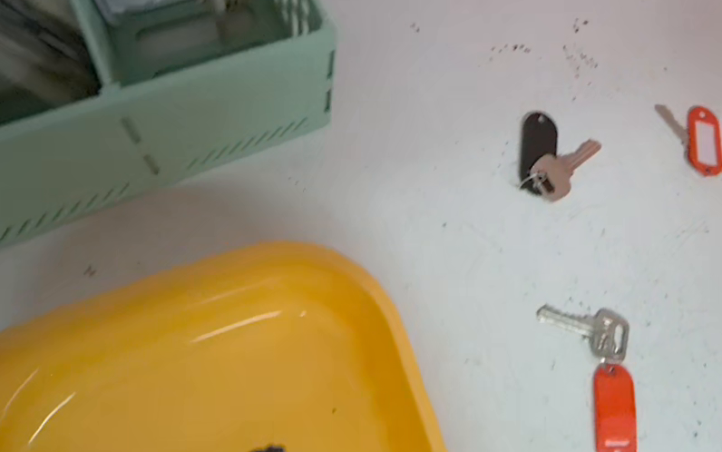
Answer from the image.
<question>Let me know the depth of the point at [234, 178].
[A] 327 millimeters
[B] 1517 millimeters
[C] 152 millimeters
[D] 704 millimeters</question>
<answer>A</answer>
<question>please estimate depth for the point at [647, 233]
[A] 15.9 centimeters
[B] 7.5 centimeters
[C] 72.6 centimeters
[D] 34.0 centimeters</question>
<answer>D</answer>
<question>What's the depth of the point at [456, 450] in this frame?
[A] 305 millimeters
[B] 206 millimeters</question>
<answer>A</answer>
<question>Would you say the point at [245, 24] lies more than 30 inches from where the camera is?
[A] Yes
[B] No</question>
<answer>B</answer>
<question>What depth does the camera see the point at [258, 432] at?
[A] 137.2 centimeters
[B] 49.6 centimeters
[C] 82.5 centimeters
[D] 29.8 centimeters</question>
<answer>D</answer>
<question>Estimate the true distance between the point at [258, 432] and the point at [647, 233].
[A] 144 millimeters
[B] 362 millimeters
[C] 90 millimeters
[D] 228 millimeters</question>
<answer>D</answer>
